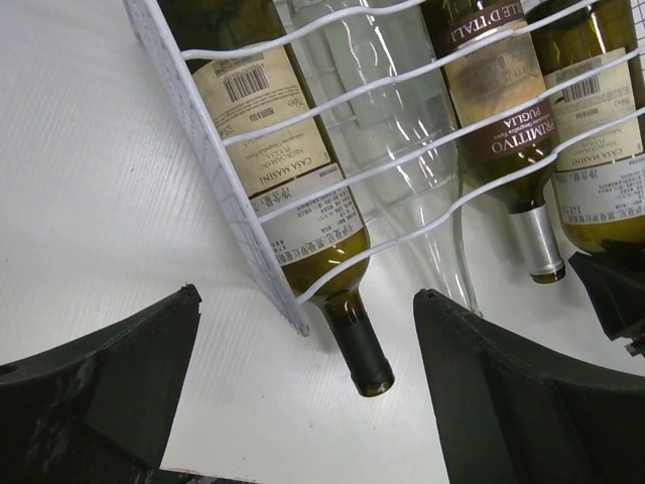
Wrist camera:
Q1. Find the depth of the surface at <227, 353>. Answer in centimetres.
A1. Approx. 30.4 cm

Q2. What's the depth to the surface at <290, 305>, in centimetres?
A2. Approx. 17.5 cm

Q3. How far into the scene is the surface at <605, 155>, counting from the camera, in centimetres?
A3. Approx. 29.2 cm

Q4. distance camera the surface at <157, 368>
Answer in centimetres.
A4. Approx. 11.1 cm

Q5. From where this photo was taken, how far away is the surface at <594, 88>, in centimetres?
A5. Approx. 28.2 cm

Q6. How far into the scene is the surface at <205, 132>, counting from the camera, in centimetres?
A6. Approx. 15.2 cm

Q7. how far away is the surface at <503, 104> from the camera in this shot
Answer in centimetres.
A7. Approx. 28.0 cm

